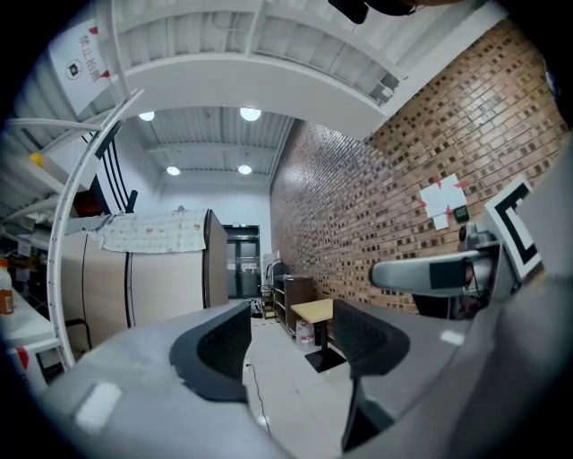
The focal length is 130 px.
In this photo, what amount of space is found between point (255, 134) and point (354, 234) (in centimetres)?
505.7

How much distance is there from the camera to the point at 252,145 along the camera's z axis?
480.3cm

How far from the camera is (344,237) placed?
162.5cm

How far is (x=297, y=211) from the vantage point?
3106mm

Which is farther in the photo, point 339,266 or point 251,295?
point 251,295

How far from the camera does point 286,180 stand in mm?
4042

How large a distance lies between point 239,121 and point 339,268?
16.964 ft

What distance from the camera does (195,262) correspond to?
1022 millimetres

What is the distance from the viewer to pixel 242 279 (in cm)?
526.5

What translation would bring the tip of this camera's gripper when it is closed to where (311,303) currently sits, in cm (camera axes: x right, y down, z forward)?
(26.5, 90.2, 161.1)

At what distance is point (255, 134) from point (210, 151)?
2.014 meters

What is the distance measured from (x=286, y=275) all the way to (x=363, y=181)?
6.236 feet

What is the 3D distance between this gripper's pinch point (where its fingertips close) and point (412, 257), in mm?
1178

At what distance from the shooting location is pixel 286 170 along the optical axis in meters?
3.944

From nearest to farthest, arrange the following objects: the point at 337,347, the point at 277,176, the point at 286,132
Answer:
the point at 337,347
the point at 286,132
the point at 277,176

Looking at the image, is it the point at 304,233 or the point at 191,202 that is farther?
the point at 191,202

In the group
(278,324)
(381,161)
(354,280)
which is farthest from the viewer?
(278,324)

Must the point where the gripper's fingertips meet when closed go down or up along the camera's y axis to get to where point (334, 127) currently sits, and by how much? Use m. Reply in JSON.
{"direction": "up", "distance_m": 1.095}

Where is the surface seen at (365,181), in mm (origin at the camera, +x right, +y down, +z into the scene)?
(785, -549, 1270)

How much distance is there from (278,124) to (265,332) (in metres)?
5.911

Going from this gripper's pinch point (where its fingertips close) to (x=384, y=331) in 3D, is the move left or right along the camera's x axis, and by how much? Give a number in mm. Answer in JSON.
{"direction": "right", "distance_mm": 33}

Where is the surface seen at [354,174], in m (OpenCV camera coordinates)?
(0.733, -0.691, 1.421)

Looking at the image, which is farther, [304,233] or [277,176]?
[277,176]

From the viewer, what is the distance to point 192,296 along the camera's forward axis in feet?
3.101

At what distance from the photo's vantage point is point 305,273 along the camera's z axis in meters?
2.656

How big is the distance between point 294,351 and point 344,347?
2.196 metres

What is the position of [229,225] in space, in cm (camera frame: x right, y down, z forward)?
(-263.9, -34.9, 551.2)
